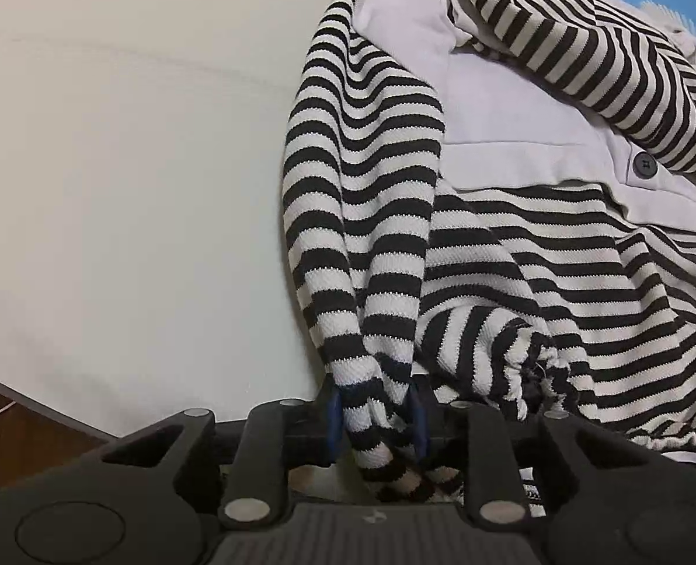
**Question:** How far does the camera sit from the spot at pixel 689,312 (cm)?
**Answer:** 23.4 cm from the camera.

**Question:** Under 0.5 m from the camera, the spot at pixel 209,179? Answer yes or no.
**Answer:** yes

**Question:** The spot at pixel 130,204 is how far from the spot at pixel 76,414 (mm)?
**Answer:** About 103 mm.

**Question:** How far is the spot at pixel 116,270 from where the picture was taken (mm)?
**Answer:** Maybe 183 mm.

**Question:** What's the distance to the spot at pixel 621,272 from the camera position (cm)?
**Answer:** I'd say 21.5 cm.

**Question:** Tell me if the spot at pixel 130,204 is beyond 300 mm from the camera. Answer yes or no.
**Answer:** no

